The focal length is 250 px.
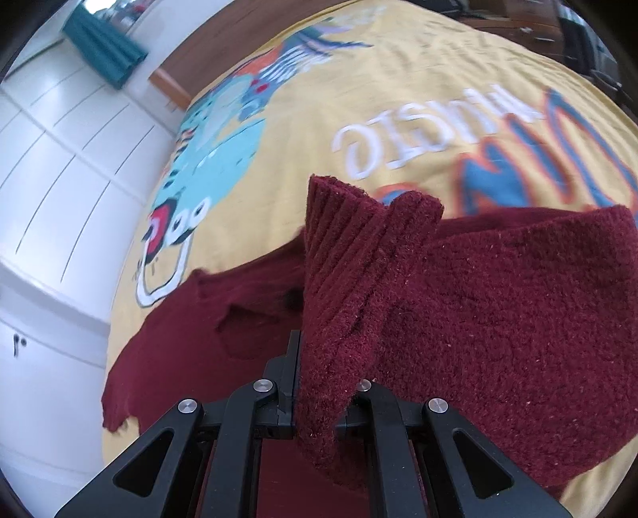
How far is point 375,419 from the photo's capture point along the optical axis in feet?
0.199

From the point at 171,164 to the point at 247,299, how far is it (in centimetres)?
93.8

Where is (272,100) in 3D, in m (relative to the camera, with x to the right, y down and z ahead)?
(-0.112, -0.457, 0.533)

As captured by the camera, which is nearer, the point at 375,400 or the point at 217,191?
the point at 375,400

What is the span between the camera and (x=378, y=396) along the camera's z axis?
0.071 m

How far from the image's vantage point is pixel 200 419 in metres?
0.061

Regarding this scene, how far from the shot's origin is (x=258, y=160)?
38.0 centimetres

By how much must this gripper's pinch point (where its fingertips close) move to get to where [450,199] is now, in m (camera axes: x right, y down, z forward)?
(0.113, -0.097, 0.047)

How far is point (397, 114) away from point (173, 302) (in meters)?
0.408

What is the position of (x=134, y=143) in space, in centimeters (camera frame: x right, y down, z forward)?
(-115.2, -82.2, 109.6)

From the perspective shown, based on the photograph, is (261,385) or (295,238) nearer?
(261,385)

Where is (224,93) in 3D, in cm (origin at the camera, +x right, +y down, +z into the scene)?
(-39.5, -78.8, 82.3)

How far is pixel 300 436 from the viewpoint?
0.066 m

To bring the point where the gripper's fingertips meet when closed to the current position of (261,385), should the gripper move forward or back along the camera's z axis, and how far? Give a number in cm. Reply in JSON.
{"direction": "back", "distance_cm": 5.3}

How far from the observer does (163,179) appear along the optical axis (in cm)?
82.8

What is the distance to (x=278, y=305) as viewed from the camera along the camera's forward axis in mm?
212

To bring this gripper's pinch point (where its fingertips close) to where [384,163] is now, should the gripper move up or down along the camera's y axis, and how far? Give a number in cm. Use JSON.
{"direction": "up", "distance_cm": 14.9}

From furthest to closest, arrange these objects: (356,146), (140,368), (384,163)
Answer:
(140,368)
(356,146)
(384,163)

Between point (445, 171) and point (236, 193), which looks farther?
point (236, 193)

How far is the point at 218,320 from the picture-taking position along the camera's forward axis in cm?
24.6

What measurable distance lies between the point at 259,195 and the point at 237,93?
76.7cm

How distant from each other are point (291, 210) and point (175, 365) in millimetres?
242

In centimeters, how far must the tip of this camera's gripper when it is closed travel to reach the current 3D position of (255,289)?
12.7

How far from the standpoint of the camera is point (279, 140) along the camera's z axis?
371 mm

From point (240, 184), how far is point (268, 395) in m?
0.369

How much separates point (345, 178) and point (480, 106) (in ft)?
0.679

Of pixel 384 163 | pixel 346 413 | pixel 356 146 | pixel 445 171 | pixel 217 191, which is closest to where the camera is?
pixel 346 413
